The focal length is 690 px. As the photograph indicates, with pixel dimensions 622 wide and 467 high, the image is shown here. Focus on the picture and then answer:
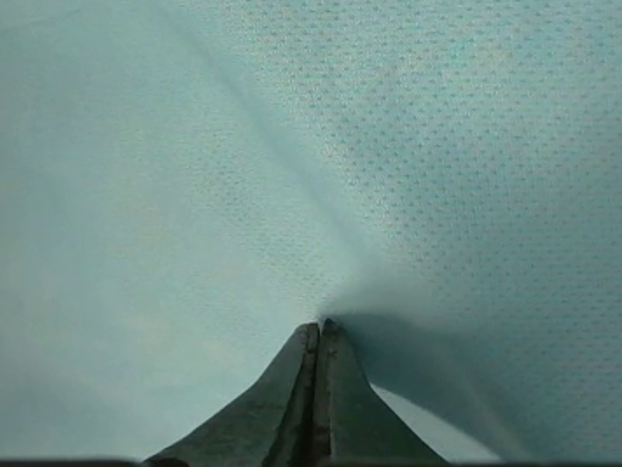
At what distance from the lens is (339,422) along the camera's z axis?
0.296 ft

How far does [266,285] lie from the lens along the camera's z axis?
0.153m

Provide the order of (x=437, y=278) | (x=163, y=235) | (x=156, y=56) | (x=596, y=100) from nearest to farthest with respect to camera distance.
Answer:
(x=596, y=100), (x=437, y=278), (x=156, y=56), (x=163, y=235)

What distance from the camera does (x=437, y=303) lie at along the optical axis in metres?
0.122

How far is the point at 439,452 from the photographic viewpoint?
13.7 cm

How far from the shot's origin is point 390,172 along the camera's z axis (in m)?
0.118

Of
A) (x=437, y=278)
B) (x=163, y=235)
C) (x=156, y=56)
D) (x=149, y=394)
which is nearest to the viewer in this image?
(x=437, y=278)

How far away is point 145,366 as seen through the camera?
0.195 m

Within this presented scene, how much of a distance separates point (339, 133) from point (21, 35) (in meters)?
0.094

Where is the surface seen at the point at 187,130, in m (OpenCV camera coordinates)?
(-0.026, -0.022, 0.148)

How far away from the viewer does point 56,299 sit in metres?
0.206

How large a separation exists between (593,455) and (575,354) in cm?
2.0

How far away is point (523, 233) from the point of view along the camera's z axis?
111 mm

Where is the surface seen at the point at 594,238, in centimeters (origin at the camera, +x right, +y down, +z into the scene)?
(4.5, 0.1, 10.6)

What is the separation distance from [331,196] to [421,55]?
32mm

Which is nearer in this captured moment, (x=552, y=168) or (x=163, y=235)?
(x=552, y=168)

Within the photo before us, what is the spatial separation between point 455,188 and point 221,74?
5.2 centimetres

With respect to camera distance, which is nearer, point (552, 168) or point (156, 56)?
point (552, 168)

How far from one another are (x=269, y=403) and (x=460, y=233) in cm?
4.3

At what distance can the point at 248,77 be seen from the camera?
5.09 inches

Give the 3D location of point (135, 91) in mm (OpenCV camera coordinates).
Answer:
(-38, -31, 153)

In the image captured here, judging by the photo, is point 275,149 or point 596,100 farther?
point 275,149
